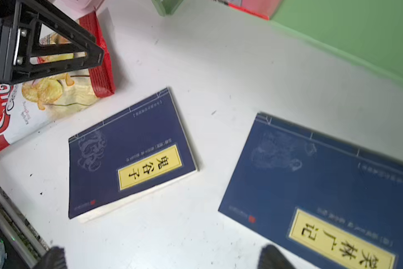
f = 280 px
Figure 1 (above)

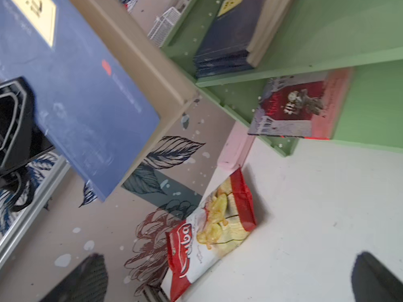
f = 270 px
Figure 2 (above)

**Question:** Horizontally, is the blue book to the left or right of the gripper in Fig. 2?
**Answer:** Left.

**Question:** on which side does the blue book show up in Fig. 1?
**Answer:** Right.

